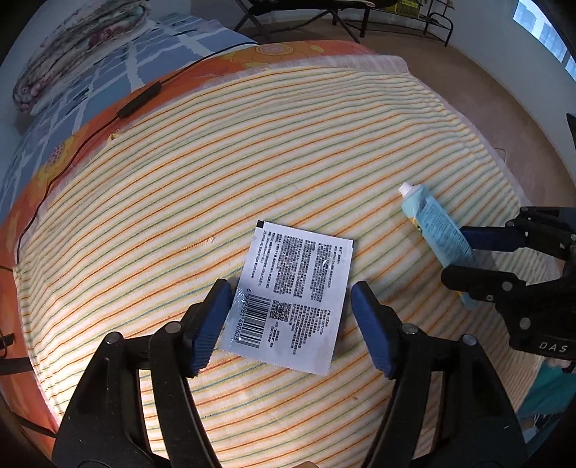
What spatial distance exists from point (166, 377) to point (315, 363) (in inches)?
3.20

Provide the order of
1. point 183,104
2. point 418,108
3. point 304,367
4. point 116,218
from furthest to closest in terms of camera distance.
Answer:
point 418,108 > point 183,104 > point 116,218 > point 304,367

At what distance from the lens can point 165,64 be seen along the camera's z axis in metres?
0.297

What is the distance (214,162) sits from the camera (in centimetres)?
14.8

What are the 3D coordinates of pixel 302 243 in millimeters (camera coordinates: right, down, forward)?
(8, 9, 129)

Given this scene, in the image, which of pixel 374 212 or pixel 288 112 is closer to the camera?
pixel 374 212

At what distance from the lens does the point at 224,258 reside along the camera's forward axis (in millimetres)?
124

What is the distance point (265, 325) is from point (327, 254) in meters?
0.053

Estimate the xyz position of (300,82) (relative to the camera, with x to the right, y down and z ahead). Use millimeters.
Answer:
(12, -151, 194)

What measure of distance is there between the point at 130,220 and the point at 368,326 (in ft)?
0.530

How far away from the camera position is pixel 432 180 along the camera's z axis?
0.517 ft

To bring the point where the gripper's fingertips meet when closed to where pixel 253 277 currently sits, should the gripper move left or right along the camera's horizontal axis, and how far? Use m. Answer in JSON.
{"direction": "left", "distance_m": 0.019}

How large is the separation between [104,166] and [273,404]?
0.735 ft

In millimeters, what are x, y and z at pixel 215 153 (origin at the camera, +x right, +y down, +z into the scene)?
(-54, -55, 152)

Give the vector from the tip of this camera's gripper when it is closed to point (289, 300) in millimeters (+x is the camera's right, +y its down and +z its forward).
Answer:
(1, 4, -15)

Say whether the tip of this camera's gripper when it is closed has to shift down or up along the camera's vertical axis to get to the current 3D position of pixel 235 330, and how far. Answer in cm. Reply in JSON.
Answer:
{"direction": "down", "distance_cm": 2.0}

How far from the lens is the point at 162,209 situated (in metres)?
0.133

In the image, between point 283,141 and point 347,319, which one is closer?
point 347,319

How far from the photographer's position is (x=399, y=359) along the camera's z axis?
0.201ft

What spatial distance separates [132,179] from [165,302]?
0.100 metres

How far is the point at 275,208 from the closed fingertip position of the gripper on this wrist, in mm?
48

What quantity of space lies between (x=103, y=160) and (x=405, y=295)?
264 mm

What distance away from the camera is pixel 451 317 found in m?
0.115

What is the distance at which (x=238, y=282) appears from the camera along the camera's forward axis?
119 mm

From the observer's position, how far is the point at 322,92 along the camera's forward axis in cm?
19.0

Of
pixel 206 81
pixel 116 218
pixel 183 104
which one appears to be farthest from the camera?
pixel 206 81

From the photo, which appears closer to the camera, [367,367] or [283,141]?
[367,367]
